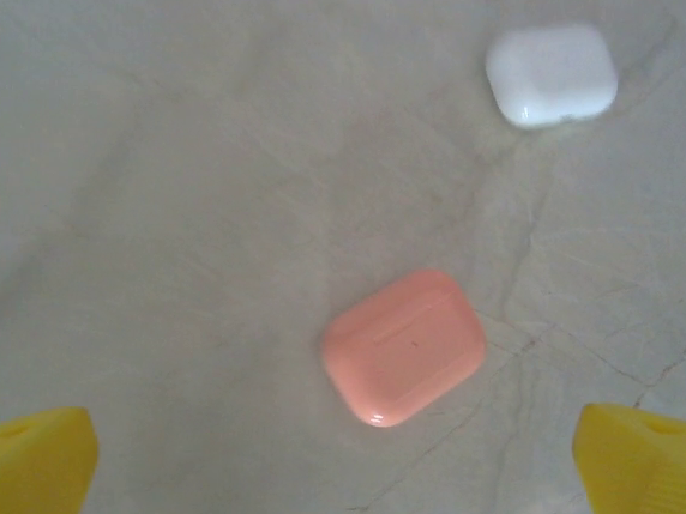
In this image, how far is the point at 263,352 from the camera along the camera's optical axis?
7.01 inches

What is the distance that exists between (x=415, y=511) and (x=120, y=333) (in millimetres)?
128

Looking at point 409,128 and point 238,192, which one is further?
point 409,128

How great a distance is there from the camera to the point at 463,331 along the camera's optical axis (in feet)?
0.568

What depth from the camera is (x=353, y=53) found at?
213mm

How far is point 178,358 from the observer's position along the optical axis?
171mm

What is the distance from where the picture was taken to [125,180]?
18.1 cm

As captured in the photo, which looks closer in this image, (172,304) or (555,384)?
(172,304)

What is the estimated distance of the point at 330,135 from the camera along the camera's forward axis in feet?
0.664

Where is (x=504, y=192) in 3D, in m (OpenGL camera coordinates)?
(0.073, 0.029, -0.214)

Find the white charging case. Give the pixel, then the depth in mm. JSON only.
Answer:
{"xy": [553, 76], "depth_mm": 207}

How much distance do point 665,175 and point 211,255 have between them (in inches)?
8.67

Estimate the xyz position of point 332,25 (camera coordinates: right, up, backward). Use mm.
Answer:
(-5, 106, -214)

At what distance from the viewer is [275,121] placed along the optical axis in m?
0.198

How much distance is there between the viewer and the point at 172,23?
0.650 feet

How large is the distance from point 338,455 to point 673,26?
280mm

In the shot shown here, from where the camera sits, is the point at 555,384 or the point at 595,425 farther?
the point at 555,384

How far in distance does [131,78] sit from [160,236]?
68 mm

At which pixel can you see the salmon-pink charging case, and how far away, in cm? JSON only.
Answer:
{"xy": [404, 345], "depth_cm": 16.8}
